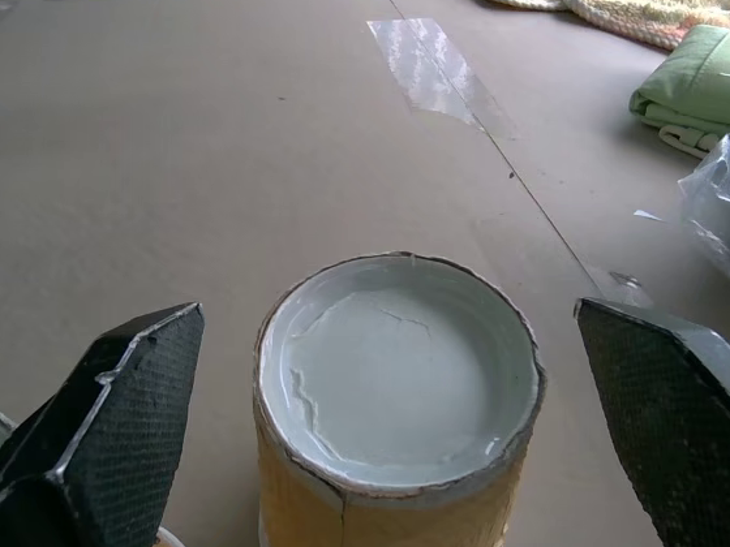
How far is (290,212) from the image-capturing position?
25.5 cm

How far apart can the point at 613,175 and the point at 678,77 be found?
0.268ft

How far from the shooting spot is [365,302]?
0.105 m

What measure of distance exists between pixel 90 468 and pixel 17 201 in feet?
0.849

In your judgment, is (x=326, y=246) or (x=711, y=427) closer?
(x=711, y=427)

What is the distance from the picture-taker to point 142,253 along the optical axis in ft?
0.767

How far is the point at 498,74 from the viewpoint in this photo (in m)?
0.365

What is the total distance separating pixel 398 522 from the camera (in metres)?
0.080

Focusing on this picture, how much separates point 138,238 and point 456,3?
0.379m

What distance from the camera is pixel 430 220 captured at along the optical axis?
0.251 meters

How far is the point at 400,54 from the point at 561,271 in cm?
24.1

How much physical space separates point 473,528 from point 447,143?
24.4 cm

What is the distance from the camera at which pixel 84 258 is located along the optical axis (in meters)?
0.232

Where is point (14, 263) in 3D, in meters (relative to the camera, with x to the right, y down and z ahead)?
(-0.161, -0.004, 0.228)

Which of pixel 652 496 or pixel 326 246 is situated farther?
pixel 326 246

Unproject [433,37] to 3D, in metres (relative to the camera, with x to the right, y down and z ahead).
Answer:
(0.055, -0.192, 0.414)

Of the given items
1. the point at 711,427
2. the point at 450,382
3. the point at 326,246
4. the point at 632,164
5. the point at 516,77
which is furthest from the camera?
the point at 516,77

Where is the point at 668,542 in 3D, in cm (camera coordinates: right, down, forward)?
(4.2, 3.8, 7.4)

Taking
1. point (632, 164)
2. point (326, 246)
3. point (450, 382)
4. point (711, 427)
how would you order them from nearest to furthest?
1. point (711, 427)
2. point (450, 382)
3. point (326, 246)
4. point (632, 164)

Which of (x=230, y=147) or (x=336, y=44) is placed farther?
(x=336, y=44)

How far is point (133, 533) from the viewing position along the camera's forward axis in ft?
0.224

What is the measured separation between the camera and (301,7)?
1.516 ft

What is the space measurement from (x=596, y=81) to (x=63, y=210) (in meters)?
0.348
